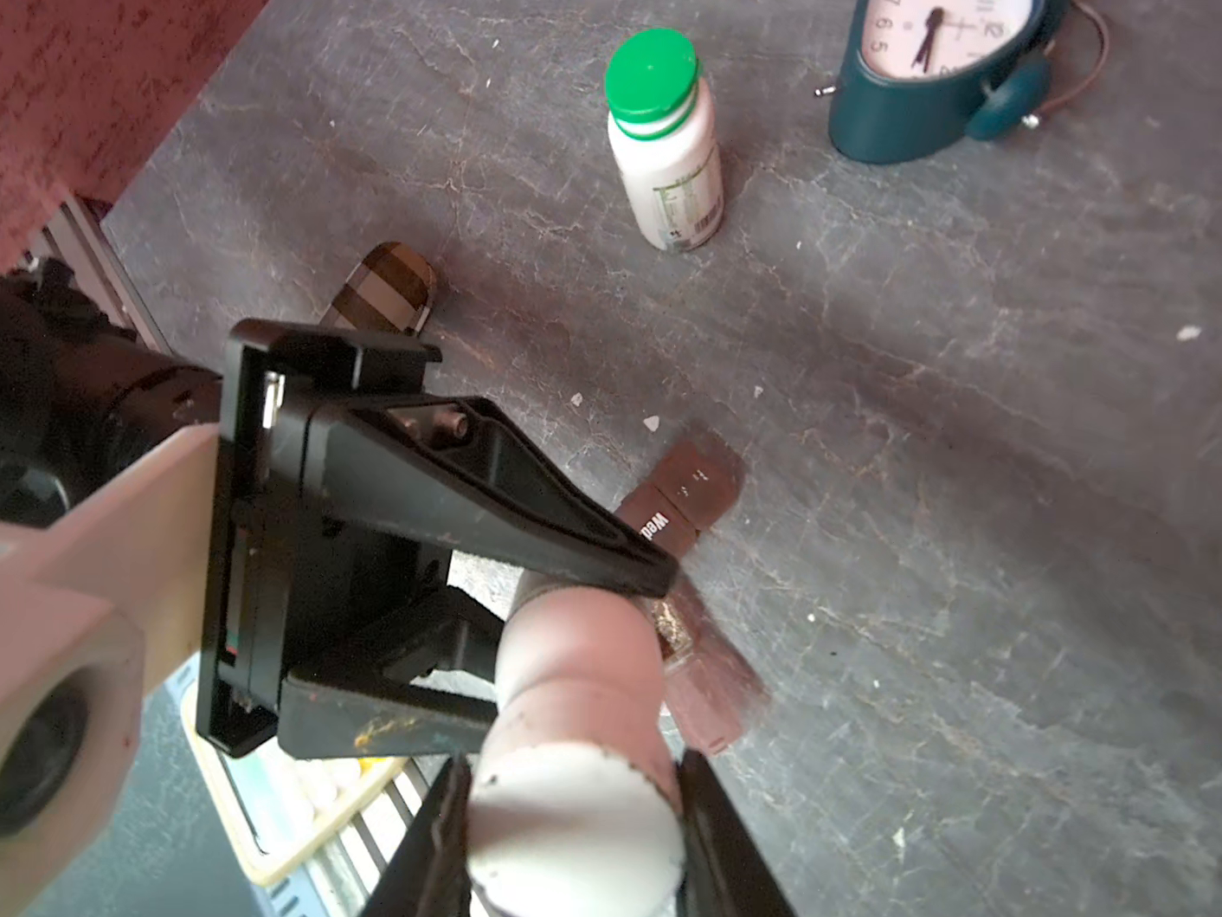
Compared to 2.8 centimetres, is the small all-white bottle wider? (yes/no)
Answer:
yes
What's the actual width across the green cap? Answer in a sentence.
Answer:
I'd estimate 3.9 centimetres.
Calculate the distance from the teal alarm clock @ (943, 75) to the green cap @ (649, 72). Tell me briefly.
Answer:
Estimated: 13.2 centimetres.
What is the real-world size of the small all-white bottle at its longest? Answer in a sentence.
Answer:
It's about 10.5 centimetres long.
